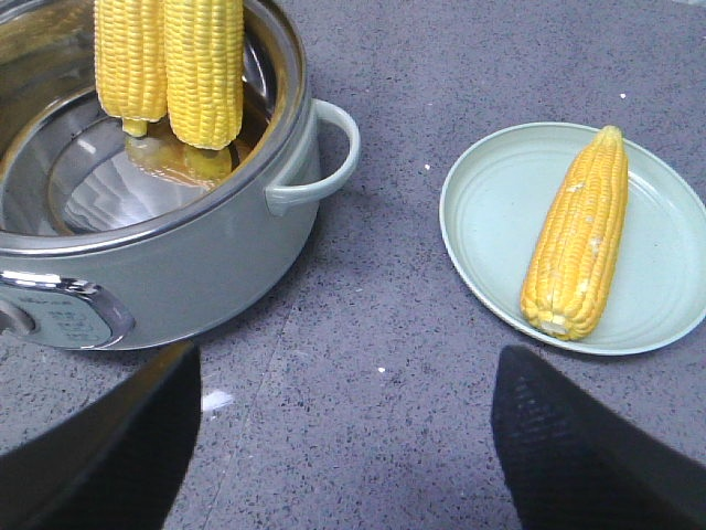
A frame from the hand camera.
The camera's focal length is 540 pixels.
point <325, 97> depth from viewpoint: 49.6 cm
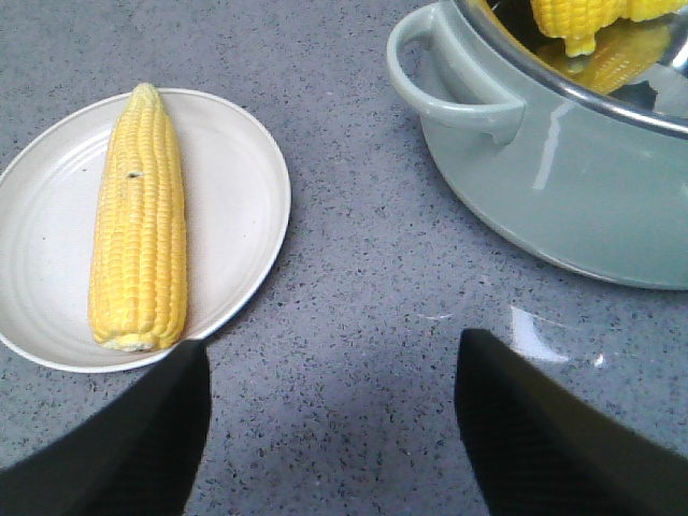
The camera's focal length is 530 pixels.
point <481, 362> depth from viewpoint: 10.3 cm
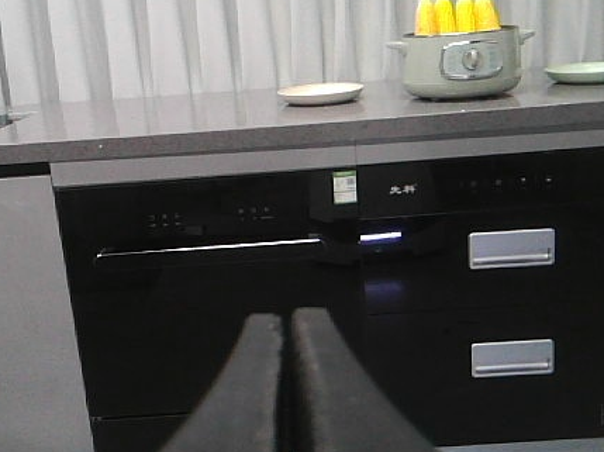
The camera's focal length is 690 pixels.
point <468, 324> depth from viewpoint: 143.4 cm
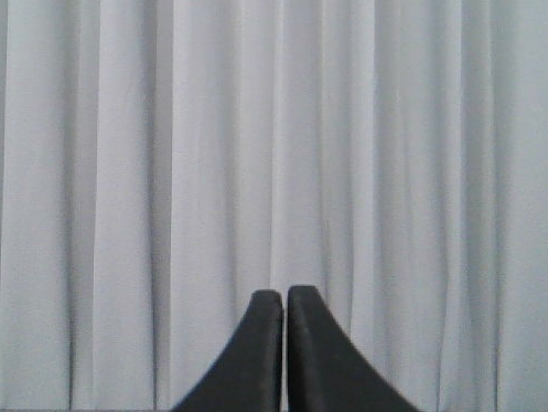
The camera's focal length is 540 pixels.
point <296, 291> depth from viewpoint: 11.2 cm
